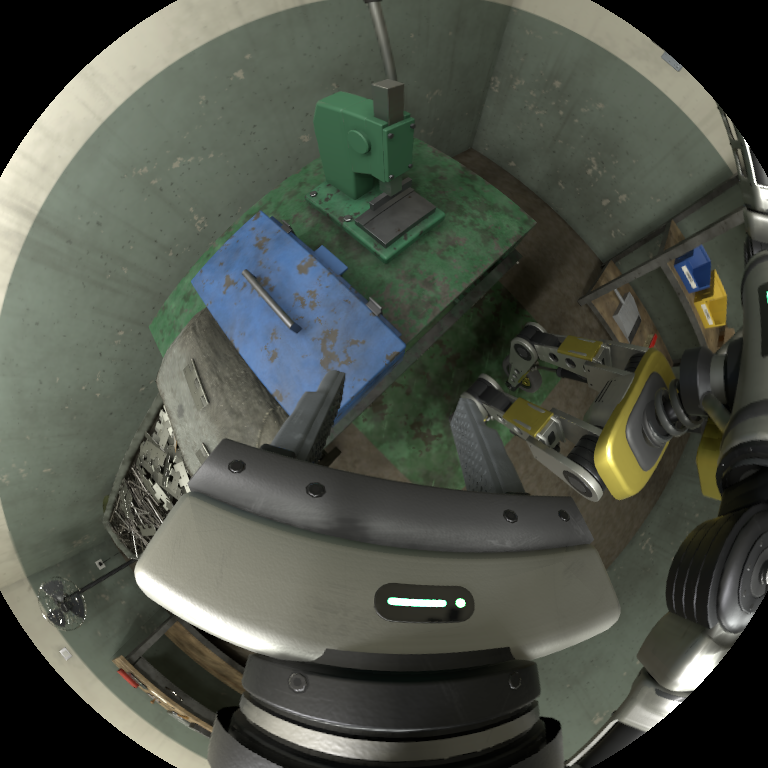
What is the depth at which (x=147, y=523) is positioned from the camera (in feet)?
1.806

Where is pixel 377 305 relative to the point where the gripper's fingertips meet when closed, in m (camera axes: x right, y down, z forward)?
(-0.019, -0.126, 0.228)

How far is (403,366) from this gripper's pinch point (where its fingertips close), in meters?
0.528

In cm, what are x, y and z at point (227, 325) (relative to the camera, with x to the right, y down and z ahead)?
(-26.8, -10.0, 38.7)

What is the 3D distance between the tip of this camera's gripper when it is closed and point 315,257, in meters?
0.363

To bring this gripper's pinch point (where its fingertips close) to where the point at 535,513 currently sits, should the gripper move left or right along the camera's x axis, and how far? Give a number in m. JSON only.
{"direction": "right", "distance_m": 0.033}

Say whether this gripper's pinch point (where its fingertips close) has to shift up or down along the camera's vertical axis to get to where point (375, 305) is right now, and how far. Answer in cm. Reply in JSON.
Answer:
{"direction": "up", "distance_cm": 12.9}

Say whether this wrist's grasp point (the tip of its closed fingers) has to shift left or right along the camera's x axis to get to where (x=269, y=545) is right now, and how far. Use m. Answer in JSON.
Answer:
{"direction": "left", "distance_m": 0.031}

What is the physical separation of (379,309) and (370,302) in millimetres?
20

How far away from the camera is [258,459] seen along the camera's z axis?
60 millimetres

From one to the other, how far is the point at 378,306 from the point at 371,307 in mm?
18

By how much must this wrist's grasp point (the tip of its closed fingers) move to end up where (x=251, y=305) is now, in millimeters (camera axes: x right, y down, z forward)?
(-231, -140, 235)

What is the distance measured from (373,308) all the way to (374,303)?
0.47 inches

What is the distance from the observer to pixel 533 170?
1.067 metres

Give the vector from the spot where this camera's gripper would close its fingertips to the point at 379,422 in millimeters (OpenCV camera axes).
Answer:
(-30, 167, 1039)

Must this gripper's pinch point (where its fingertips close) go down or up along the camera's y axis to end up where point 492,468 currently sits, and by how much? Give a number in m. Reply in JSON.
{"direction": "down", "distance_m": 0.025}

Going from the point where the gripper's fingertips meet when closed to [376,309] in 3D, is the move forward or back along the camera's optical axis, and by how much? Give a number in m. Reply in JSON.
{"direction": "forward", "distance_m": 0.241}

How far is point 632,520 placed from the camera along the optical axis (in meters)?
1.094

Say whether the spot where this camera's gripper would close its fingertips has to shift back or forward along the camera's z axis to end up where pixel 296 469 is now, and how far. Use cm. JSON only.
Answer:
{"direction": "back", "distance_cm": 9.2}

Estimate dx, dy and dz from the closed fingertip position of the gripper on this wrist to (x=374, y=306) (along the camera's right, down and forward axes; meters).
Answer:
(-0.024, -0.129, 0.241)
